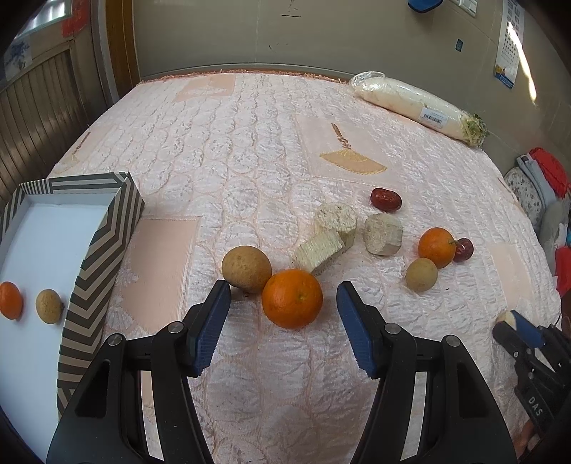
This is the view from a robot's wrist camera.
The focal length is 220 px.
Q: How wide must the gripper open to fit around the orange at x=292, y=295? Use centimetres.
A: 3.0
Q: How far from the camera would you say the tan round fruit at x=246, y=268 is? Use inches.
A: 4.5
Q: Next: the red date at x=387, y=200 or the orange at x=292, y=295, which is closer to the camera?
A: orange
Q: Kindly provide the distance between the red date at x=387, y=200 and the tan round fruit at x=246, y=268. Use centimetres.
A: 13.1
